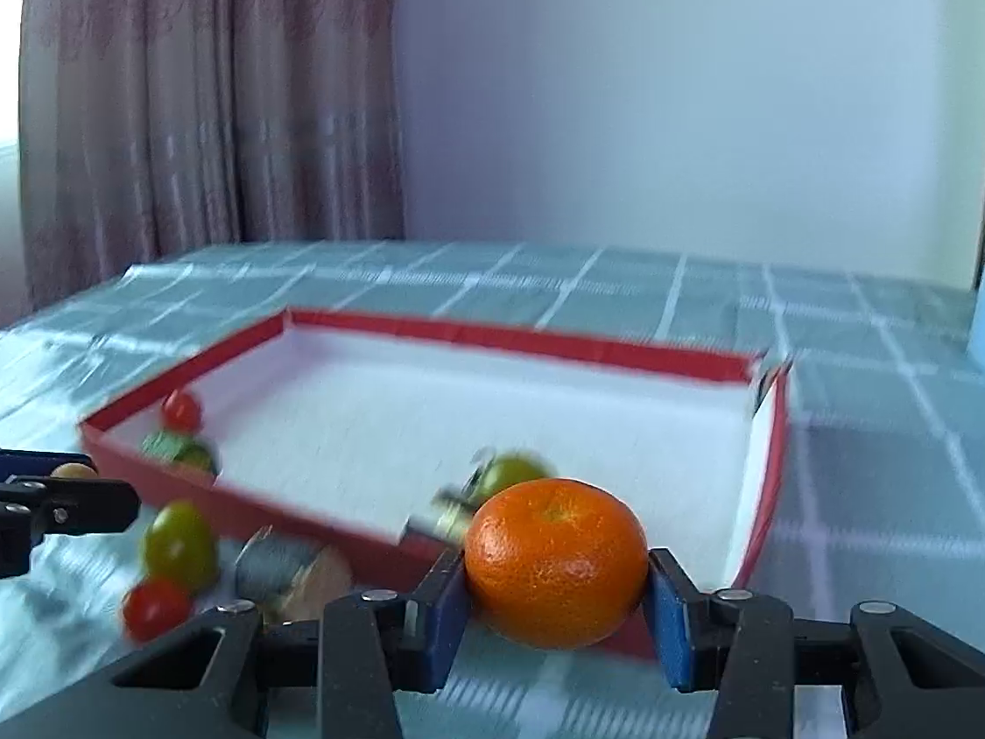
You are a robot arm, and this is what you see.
Query: With image x growing to the right, if the target is the green fruit at column 180, row 545 and the gripper is at the orange mandarin at column 557, row 562, is the error (target x minus gripper x) positive or negative?
Result: Negative.
Query: If a tape measure were stretched from the orange mandarin at column 557, row 562 to the red tomato at column 157, row 608, which way would it unroll in the image, right or left?
Result: Left.
Query: Does the orange mandarin at column 557, row 562 miss out on being the less distant of it and the red tomato at column 157, row 608 from the lens?
Result: No.
